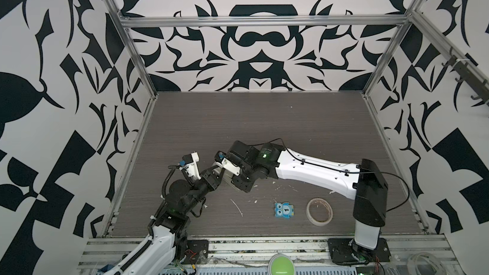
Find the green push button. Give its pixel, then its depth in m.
(281, 268), 0.705 m
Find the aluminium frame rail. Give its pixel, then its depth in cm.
(193, 19), 95.1 cm
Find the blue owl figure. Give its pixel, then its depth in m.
(286, 209), 0.828 m
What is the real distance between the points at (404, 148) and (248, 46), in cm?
82.4
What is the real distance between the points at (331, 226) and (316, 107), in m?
0.60
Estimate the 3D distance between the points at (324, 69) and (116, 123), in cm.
101.3
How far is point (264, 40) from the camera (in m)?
1.03
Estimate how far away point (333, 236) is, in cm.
79.0
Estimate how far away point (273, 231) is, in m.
0.80
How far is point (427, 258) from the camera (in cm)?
72.6
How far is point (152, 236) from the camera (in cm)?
55.6
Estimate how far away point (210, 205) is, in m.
0.86
